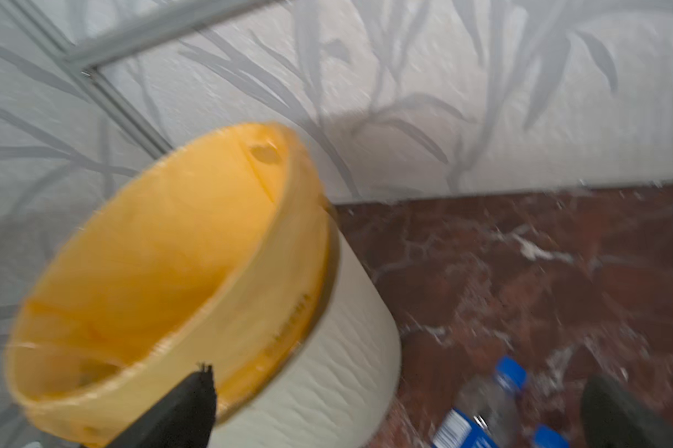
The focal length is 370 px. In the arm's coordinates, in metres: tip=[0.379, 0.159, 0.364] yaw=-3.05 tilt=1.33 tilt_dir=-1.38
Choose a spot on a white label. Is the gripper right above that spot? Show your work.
White label: pixel (452, 433)
Where the gripper would land: below the picture
Error right in the picture ≈ -0.061 m
Error up in the picture ≈ 0.076 m
Picture right, in the arm's axes = (cos(yaw), sin(yaw)) = (cos(-3.05), sin(-3.05)) = (-0.996, -0.091)
Picture up, in the arm's axes = (-sin(yaw), cos(yaw)) = (0.091, -0.996)
Move = error right × picture right + error up × picture up = -0.061 × (-0.996, -0.091) + 0.076 × (0.091, -0.996) = (0.068, -0.070) m
Target = tip + move = (0.379, 0.159) + (0.068, -0.070) = (0.447, 0.089) m
Distance to move = √(0.068² + (-0.070)²) = 0.098 m
Lined up (within 0.02 m)? 0.098 ≥ 0.02, so no
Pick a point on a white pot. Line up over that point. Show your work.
White pot: pixel (312, 419)
Where the gripper would land: below the picture
Error right in the picture ≈ -0.177 m
Error up in the picture ≈ 0.084 m
Picture right, in the arm's axes = (cos(yaw), sin(yaw)) = (cos(-3.05), sin(-3.05)) = (-0.996, -0.091)
Picture up, in the arm's axes = (-sin(yaw), cos(yaw)) = (0.091, -0.996)
Move = error right × picture right + error up × picture up = -0.177 × (-0.996, -0.091) + 0.084 × (0.091, -0.996) = (0.184, -0.068) m
Target = tip + move = (0.379, 0.159) + (0.184, -0.068) = (0.563, 0.091) m
Distance to move = √(0.184² + (-0.068)²) = 0.196 m
Lined up before the move (within 0.02 m)? 0.196 ≥ 0.02, so no
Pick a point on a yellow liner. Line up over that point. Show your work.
Yellow liner: pixel (187, 279)
Where the gripper would land: below the picture
Error right in the picture ≈ -0.338 m
Error up in the picture ≈ 0.229 m
Picture right, in the arm's axes = (cos(yaw), sin(yaw)) = (cos(-3.05), sin(-3.05)) = (-0.996, -0.091)
Picture up, in the arm's axes = (-sin(yaw), cos(yaw)) = (0.091, -0.996)
Move = error right × picture right + error up × picture up = -0.338 × (-0.996, -0.091) + 0.229 × (0.091, -0.996) = (0.357, -0.197) m
Target = tip + move = (0.379, 0.159) + (0.357, -0.197) = (0.736, -0.038) m
Distance to move = √(0.357² + (-0.197)²) = 0.408 m
Lined up before the move (within 0.02 m)? 0.408 ≥ 0.02, so no
